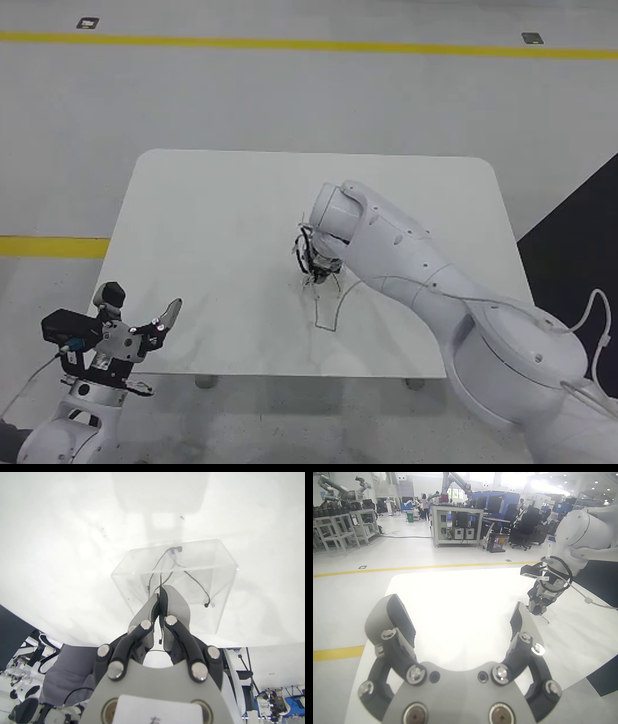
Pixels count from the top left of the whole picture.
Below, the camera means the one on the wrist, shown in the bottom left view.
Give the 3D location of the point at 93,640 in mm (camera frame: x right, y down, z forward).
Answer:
(-194, 146, 342)

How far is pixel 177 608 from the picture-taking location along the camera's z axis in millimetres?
100

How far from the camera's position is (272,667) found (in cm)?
218.6

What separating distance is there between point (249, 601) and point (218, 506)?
122 mm

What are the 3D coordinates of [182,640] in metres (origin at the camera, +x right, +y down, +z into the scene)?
(0.017, 0.031, 0.073)

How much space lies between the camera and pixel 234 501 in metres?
0.080

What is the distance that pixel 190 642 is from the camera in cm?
7.2

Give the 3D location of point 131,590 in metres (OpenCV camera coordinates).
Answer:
(-0.036, -0.003, 0.164)

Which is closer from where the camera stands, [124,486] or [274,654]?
[124,486]

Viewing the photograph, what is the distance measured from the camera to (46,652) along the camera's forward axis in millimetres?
2061

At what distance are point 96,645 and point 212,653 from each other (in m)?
0.412

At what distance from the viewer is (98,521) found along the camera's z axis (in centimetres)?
10.3

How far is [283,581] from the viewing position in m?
0.118

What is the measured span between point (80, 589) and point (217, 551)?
19.6 centimetres

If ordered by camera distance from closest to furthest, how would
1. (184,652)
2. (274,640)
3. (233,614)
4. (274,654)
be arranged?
(184,652) → (233,614) → (274,640) → (274,654)

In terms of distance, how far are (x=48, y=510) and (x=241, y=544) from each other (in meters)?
0.188

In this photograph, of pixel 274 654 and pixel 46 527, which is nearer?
pixel 46 527

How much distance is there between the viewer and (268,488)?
70mm

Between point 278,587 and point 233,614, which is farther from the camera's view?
point 233,614

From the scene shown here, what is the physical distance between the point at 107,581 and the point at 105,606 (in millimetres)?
61

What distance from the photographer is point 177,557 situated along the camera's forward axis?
0.119 meters

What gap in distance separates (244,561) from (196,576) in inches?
1.86

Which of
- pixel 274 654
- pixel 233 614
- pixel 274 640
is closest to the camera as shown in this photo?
pixel 233 614
